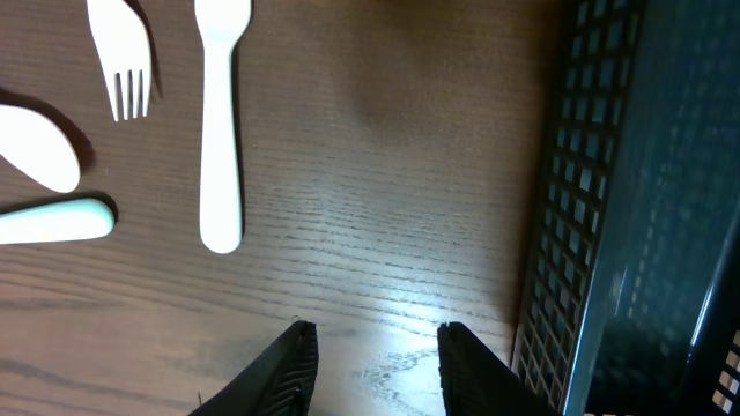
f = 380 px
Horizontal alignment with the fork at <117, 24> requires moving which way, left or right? left
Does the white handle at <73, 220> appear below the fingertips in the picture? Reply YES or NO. NO.
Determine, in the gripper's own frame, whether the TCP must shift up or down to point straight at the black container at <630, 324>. down
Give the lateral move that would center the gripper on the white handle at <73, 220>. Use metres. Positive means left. 0.160
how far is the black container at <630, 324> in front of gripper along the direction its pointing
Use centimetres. 8.9
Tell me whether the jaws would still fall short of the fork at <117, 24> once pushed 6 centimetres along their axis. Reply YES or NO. YES.
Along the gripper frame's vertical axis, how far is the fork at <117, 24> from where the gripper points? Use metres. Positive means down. -0.073
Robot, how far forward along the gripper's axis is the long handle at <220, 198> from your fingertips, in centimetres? 10.7
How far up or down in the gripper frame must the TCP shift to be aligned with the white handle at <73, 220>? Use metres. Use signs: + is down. 0.021
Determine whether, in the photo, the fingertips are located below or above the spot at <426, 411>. Above.
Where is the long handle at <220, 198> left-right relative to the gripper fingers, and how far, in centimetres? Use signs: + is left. 7.9
